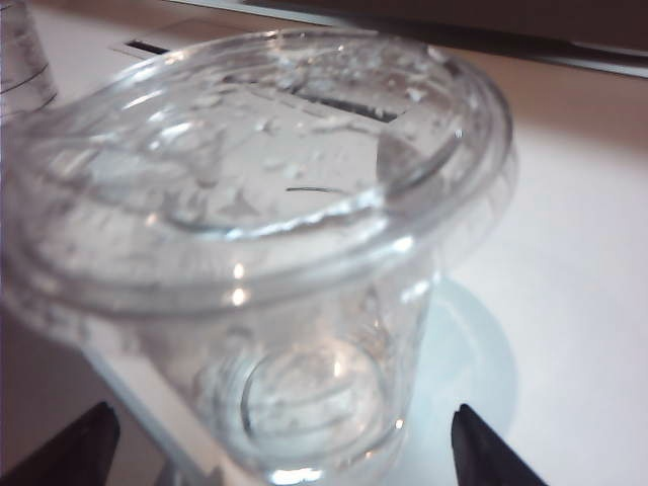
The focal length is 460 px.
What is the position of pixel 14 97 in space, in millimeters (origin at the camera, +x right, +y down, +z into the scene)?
(-152, -69, 222)

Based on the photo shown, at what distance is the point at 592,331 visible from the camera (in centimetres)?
16.9

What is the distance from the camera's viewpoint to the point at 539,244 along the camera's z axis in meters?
0.206

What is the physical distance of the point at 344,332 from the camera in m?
0.177

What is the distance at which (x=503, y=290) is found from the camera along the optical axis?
0.617 ft

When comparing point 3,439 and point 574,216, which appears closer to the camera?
point 3,439

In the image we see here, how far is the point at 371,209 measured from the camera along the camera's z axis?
0.765 ft

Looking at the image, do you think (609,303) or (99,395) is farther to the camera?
(609,303)

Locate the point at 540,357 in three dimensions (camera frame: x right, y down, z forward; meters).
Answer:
(0.074, 0.041, 0.163)

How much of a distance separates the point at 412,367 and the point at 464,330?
26 mm

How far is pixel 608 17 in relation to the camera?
0.300 meters

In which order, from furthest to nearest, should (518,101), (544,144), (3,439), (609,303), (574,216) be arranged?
(518,101) > (544,144) > (574,216) > (609,303) > (3,439)

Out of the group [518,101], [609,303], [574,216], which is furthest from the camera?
[518,101]

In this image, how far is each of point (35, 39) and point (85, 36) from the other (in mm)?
384

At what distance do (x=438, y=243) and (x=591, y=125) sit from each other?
0.471 ft

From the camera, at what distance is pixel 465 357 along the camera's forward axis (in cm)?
16.6

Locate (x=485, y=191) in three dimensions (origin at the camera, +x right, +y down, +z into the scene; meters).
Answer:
(0.080, -0.026, 0.238)

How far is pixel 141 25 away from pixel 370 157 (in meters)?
0.455

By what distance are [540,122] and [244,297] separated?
21.4 cm

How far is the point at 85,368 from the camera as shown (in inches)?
6.27

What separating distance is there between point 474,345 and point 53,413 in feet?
0.472

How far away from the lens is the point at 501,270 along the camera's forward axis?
0.196 meters
